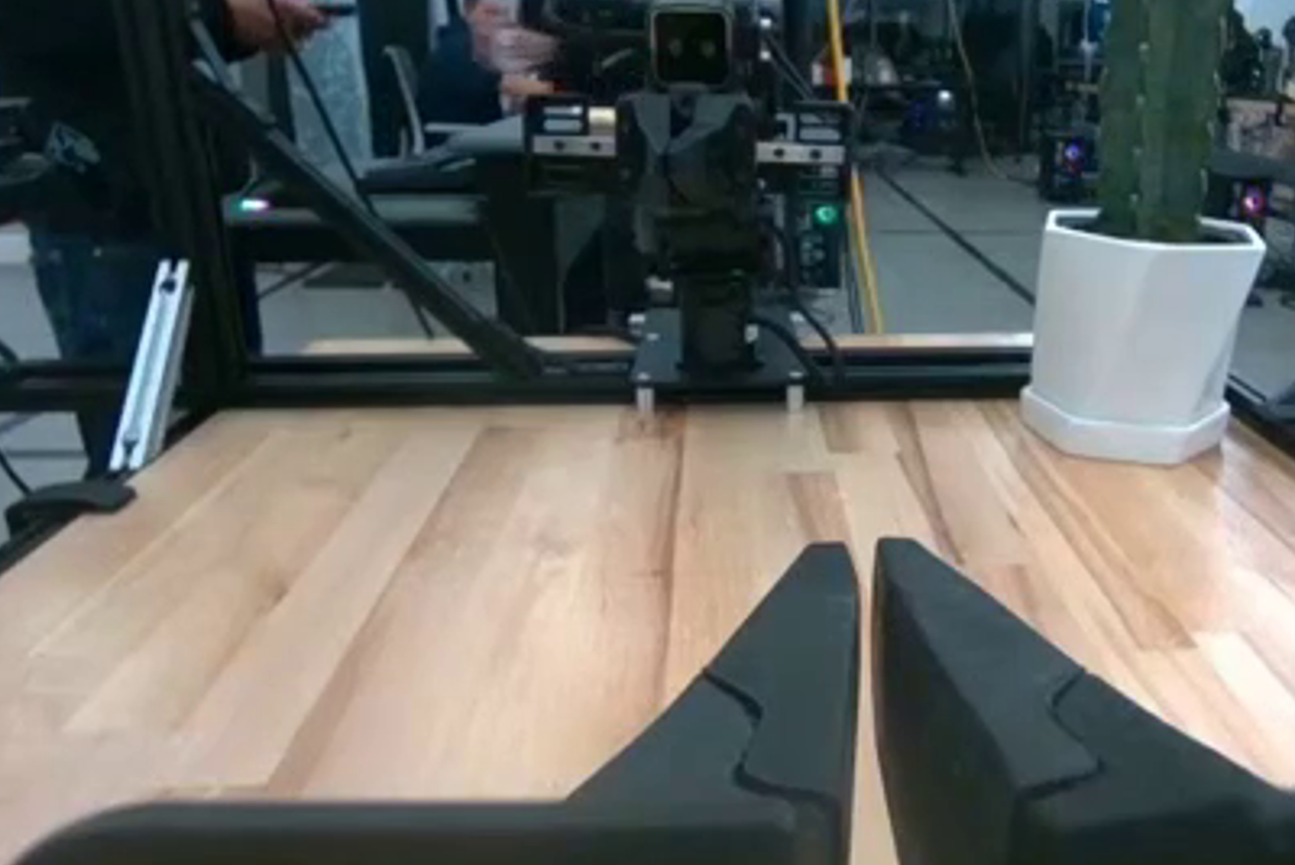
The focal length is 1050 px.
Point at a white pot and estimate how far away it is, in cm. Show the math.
Position in the image: (1137, 312)
Edges: (1128, 458), (1153, 246)
Apparent size = √((1153 − 1128)² + (458 − 246)²) = 213 px
Physical size ≈ 13.4 cm
Distance from the camera = focal length × physical size / apparent size = 1050 × 13.4 / 213 = 66.1 cm
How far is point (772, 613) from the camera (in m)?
0.085
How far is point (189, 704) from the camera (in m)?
0.416
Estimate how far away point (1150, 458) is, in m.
0.654
